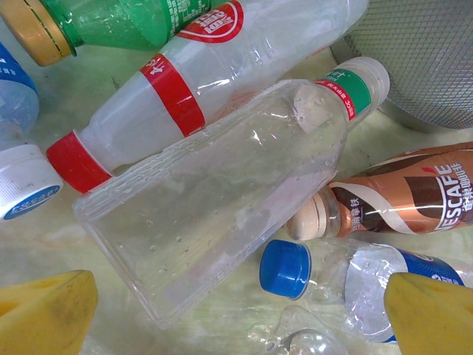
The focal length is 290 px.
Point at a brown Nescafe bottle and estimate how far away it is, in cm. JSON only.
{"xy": [406, 196], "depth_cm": 17.6}
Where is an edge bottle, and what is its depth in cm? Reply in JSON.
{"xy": [22, 185], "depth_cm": 11.7}
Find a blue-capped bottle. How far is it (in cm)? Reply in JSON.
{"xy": [362, 274], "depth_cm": 15.8}
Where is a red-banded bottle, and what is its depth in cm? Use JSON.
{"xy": [181, 92], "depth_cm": 14.3}
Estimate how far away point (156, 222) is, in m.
0.102
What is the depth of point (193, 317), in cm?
17.2
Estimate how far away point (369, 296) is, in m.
0.155
